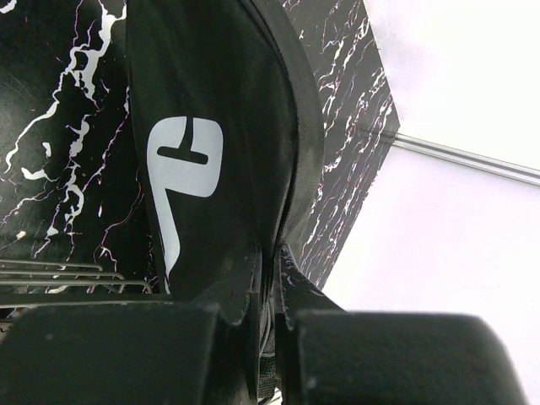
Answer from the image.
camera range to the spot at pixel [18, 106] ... 21.4 centimeters
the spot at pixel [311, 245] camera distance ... 67.7 centimeters
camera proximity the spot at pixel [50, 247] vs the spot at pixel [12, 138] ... the spot at pixel [12, 138]
